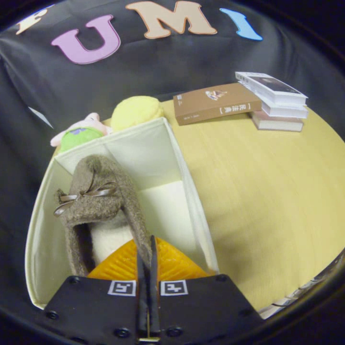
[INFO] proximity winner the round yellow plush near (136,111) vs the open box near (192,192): The open box
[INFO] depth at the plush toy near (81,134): 37 centimetres
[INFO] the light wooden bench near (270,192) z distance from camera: 28 centimetres
